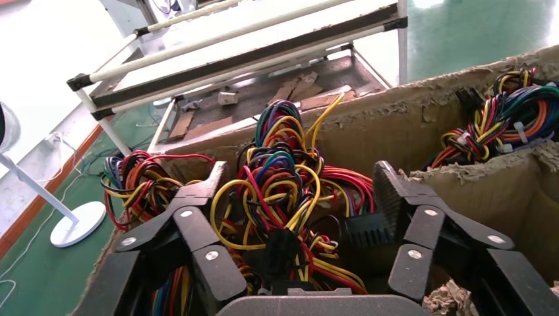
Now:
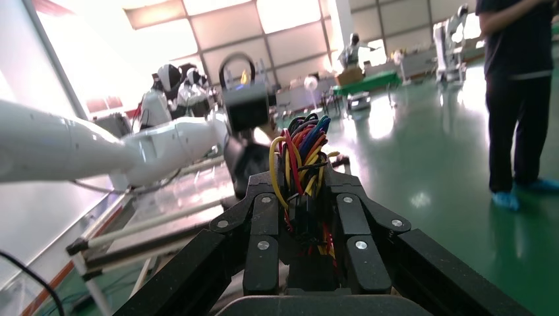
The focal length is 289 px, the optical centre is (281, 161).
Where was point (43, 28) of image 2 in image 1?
out of view
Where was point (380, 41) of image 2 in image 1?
out of view
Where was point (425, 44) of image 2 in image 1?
out of view
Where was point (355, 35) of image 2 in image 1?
out of view
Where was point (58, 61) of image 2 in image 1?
out of view
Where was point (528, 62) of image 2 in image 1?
out of view
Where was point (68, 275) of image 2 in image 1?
[101, 134]
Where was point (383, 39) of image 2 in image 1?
out of view
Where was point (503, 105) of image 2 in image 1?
out of view
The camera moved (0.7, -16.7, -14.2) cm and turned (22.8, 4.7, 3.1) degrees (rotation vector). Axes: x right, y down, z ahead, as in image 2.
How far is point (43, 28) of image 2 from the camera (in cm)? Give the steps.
Same point in image 1: out of view, so can't triangulate
Depth by eye ≈ 355.6 cm
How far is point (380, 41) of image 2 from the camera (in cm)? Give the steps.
Same point in image 1: out of view, so can't triangulate
Depth by eye ≈ 667.2 cm
